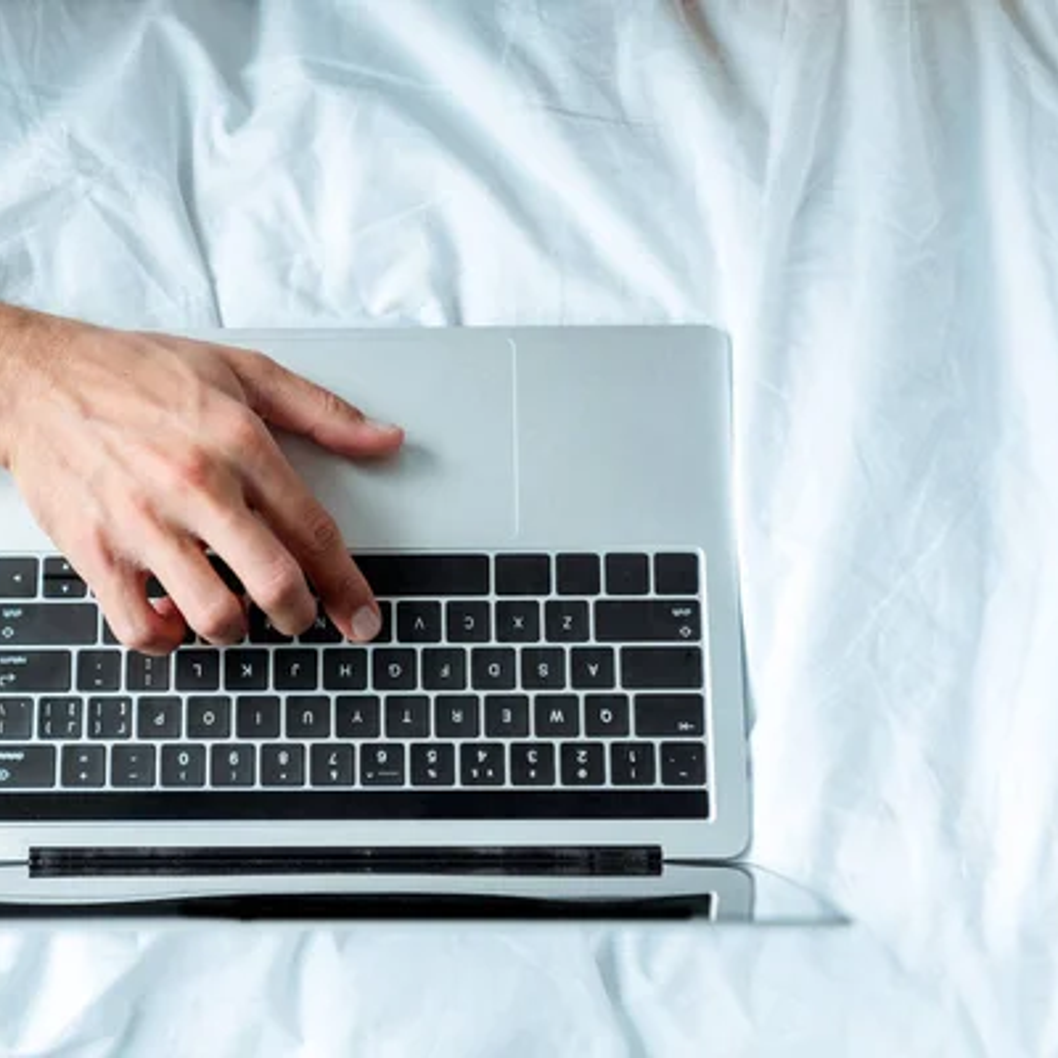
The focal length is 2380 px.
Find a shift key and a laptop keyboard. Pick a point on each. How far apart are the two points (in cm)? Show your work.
Shift key: pixel (646, 620), depth ~ 89.8 cm
Laptop keyboard: pixel (374, 710), depth ~ 89.4 cm
Difference in the image plane ~ 10.8 cm
Depth difference = 89.8 - 89.4 = 0.4 cm
Straight-line distance = sqrt(difference in the image plane**2 + depth difference**2) = sqrt(10.8**2 + 0.4**2) = 10.8 cm
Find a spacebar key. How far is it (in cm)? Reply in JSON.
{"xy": [427, 575], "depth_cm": 90.2}
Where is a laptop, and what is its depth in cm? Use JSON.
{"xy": [419, 723], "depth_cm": 89.3}
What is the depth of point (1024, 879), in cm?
85.6
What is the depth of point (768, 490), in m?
0.906
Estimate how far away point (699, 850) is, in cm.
88.5
